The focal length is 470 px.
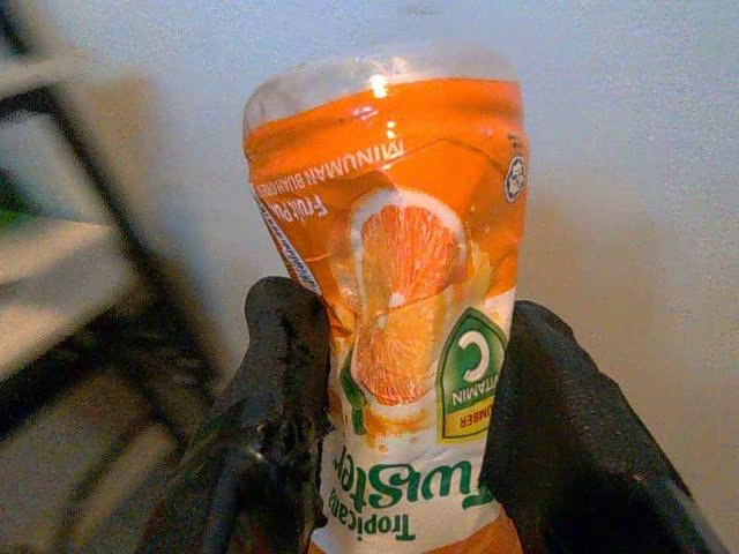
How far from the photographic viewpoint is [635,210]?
23.6 centimetres

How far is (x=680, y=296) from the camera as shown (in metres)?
0.25

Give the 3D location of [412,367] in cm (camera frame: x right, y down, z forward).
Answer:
(0.6, 1.3, 6.7)

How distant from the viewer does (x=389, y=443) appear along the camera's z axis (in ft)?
0.23

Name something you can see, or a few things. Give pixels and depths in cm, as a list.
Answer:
- bottle (398,313): 6.6 cm

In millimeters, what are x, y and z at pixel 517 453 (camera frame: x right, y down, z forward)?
(23, 28, 73)

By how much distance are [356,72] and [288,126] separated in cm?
1.3

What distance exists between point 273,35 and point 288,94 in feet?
0.82

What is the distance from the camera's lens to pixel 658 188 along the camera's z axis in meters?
0.23

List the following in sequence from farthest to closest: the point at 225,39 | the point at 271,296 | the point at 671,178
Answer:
the point at 225,39, the point at 671,178, the point at 271,296

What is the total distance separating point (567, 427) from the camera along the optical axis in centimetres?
6.3

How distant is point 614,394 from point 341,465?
1.69 inches

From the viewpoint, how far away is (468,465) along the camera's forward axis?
0.07 m

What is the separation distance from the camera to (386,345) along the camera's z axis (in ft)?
0.22

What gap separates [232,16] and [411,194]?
289 millimetres

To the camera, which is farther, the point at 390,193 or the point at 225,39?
the point at 225,39

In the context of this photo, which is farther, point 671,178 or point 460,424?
point 671,178

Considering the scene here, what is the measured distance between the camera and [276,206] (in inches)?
2.87
